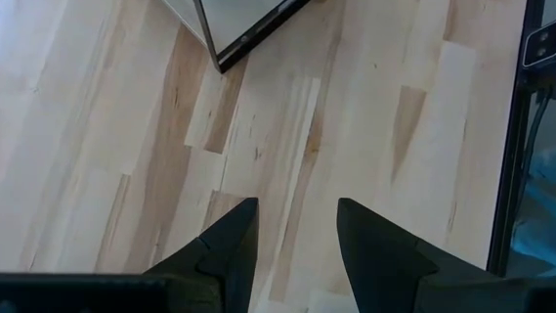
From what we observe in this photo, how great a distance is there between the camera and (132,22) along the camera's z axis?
1.198 feet

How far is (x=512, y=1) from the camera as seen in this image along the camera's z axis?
15.60 inches

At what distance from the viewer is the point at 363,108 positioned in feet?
1.207

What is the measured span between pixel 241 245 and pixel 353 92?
327mm

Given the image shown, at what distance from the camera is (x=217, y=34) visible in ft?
1.058

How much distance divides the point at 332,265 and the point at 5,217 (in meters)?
0.354

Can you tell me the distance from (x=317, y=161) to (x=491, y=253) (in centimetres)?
22.2

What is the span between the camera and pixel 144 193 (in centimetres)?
34.2

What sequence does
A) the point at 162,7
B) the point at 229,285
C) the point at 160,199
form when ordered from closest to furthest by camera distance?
the point at 229,285 → the point at 160,199 → the point at 162,7

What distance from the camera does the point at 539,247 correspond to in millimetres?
357

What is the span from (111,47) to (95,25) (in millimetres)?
33

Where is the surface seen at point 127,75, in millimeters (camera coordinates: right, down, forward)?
(-171, -92, 357)

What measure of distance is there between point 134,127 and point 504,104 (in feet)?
1.421

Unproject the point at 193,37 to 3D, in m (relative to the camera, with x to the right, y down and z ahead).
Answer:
(-0.098, -0.138, 0.367)

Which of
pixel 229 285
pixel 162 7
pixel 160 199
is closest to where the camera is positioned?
pixel 229 285

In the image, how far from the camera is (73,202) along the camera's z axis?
1.102 ft

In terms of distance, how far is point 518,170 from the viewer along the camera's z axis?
0.366 metres

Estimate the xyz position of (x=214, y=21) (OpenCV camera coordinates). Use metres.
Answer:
(-0.065, -0.139, 0.325)

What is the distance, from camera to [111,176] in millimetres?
342

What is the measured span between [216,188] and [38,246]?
0.197m

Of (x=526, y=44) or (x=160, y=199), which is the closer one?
(x=160, y=199)

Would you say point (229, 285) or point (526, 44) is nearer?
point (229, 285)
